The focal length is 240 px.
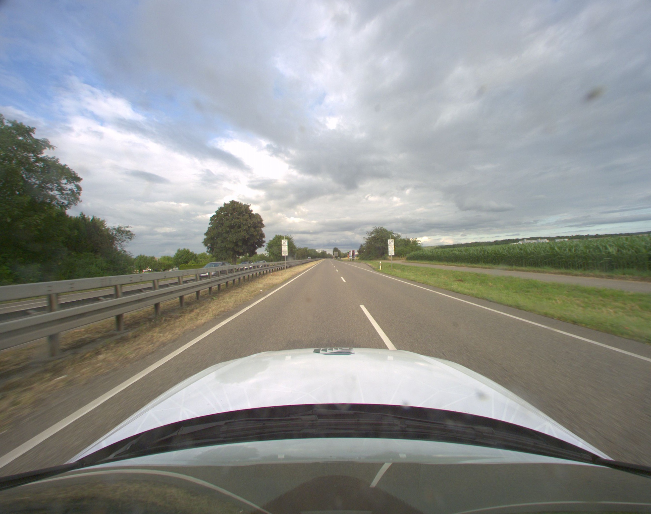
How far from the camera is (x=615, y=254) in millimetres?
12334

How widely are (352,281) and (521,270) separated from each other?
12232mm

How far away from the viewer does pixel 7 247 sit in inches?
618

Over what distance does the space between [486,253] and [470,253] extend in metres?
2.53

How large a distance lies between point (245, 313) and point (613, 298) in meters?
11.9

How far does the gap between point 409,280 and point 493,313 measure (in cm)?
946

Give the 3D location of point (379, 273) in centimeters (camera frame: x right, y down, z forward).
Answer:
(455, 163, 2222)

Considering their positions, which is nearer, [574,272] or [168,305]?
[168,305]

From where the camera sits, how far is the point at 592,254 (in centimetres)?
1360

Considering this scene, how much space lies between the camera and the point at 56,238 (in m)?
16.3

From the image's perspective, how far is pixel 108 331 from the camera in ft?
17.0

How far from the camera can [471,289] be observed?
1098 centimetres

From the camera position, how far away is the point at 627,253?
11824 mm

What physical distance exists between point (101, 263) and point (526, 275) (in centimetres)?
3089

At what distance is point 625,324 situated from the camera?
496 cm

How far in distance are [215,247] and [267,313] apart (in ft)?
146

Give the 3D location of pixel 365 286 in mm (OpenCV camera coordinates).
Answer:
(1814, 1604, 12629)

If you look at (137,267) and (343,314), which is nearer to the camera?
(343,314)

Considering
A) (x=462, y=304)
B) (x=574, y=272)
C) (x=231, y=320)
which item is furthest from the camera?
(x=574, y=272)

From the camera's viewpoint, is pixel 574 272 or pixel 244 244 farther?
pixel 244 244

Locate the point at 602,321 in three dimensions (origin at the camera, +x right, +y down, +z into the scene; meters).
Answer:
(6.00, 1.43, 5.36)

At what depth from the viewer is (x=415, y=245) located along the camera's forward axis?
60790 millimetres

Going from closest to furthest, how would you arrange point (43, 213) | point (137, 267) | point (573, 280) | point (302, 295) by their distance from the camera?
point (302, 295) < point (573, 280) < point (43, 213) < point (137, 267)
